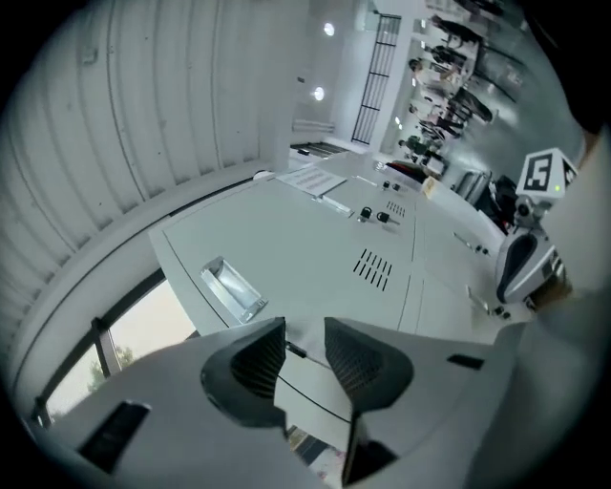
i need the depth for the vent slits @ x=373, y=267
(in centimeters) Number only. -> 23.6
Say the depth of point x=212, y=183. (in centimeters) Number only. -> 105.7
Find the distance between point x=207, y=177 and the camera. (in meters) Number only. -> 1.093
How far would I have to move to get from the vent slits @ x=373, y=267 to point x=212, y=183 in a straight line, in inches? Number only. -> 53.0
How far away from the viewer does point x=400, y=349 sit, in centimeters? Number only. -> 4.8
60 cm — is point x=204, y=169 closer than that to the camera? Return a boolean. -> false
